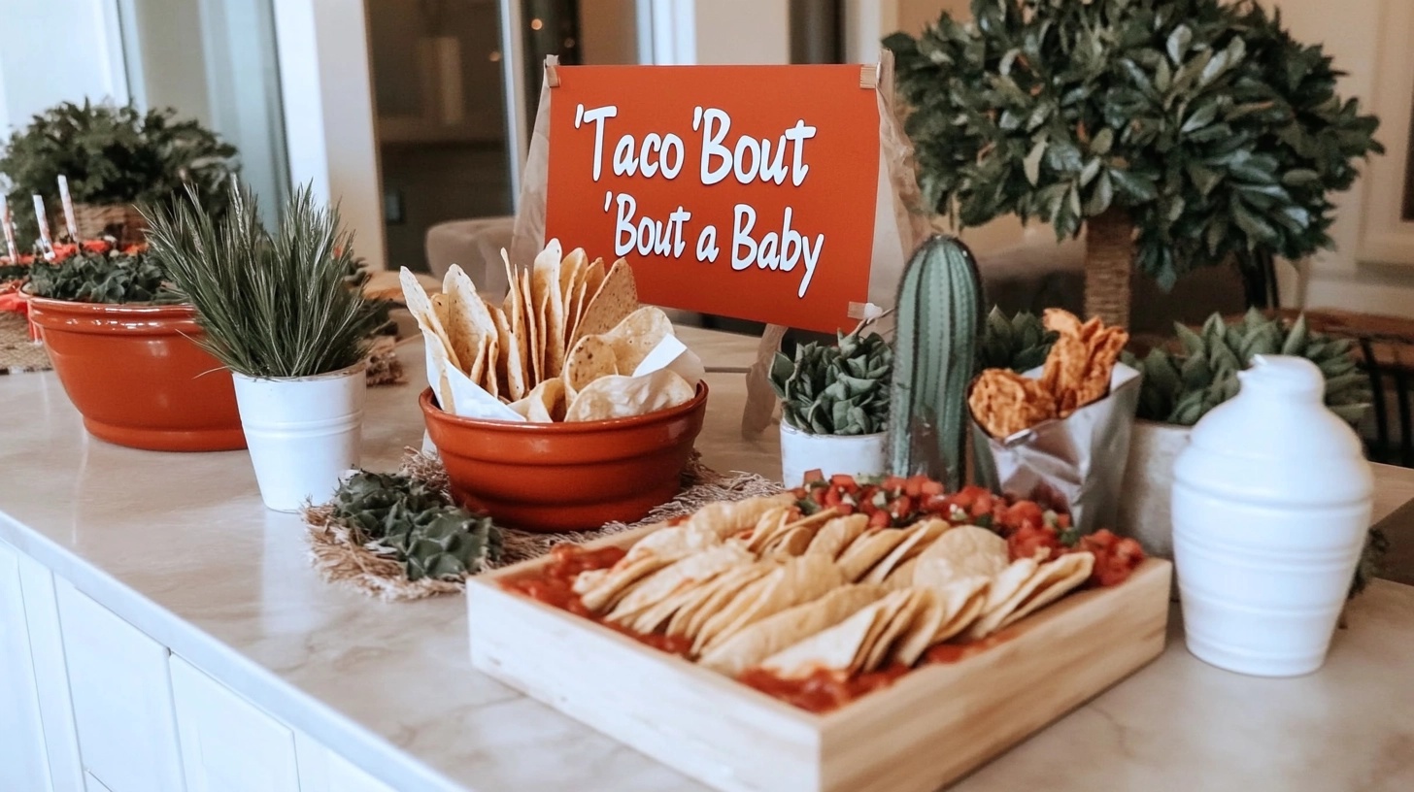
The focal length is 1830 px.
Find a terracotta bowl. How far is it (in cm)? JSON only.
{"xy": [566, 466], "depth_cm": 141.2}
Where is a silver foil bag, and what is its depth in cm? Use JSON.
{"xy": [1066, 455], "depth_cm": 125.0}
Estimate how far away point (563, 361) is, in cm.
148.3
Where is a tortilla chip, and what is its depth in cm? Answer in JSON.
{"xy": [788, 628], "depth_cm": 108.5}
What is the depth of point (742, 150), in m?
1.739
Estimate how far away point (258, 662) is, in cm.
124.6
